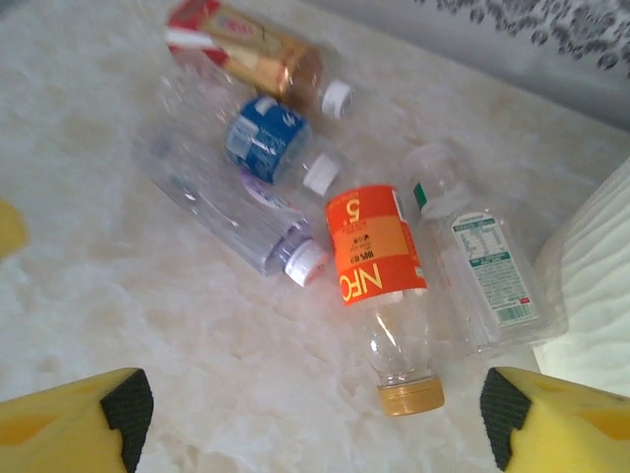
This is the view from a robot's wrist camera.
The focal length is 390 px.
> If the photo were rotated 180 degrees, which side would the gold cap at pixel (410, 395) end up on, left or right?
left
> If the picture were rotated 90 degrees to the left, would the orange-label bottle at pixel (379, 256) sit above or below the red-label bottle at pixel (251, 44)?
above
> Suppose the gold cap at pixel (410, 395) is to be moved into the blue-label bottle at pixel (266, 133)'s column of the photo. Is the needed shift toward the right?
no
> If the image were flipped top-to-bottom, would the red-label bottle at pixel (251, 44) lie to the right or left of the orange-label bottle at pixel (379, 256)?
left
